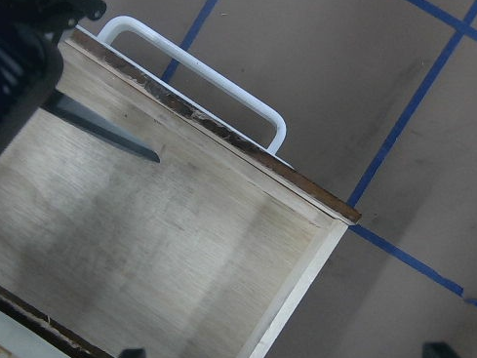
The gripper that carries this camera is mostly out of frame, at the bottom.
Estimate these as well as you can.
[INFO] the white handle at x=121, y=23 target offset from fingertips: 11.2 centimeters to the left, 17.0 centimeters up and 21.1 centimeters forward.
